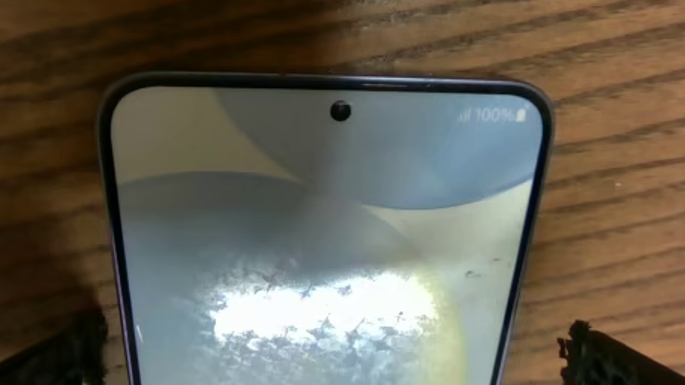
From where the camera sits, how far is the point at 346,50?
8.3 cm

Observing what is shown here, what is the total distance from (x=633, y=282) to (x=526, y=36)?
0.06 meters

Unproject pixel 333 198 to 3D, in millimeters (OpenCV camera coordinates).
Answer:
(-2, 1, 92)

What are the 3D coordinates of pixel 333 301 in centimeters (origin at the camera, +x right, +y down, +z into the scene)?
(-0.2, 2.3, 10.1)

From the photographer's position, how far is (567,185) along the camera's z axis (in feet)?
0.33

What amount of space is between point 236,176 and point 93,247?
3.0 centimetres

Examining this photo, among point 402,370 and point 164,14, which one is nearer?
point 164,14

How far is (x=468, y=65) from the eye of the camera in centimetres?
8.7

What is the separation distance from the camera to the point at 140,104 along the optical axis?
0.08 m

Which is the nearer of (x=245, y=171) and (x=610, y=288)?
(x=245, y=171)

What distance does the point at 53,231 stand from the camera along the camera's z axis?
0.09 m

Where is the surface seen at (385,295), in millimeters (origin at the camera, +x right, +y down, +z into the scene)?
(9, 22, 103)

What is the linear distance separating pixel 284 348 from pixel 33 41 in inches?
2.88

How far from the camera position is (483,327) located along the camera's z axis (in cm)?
11.0

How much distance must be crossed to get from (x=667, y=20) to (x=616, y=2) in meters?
0.01

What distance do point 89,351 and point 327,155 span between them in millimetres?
59

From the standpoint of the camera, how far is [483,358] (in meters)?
0.11

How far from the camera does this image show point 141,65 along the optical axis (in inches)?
3.08

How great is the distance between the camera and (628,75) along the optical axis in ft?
0.30

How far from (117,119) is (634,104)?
0.10 m

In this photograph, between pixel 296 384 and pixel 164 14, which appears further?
pixel 296 384
